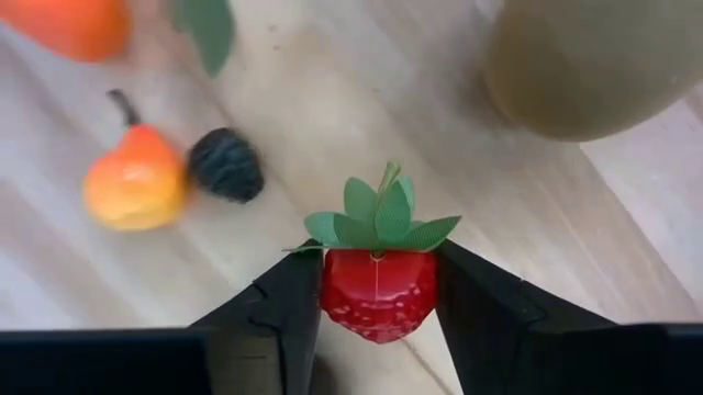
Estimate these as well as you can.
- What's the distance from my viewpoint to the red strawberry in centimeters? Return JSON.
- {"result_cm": 8.8}
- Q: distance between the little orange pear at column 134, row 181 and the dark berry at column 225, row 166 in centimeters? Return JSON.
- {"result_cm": 2.8}
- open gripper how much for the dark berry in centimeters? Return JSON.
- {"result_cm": 2.6}
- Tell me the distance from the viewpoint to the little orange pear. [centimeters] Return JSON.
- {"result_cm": 11.2}
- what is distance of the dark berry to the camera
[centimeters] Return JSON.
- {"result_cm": 11.5}
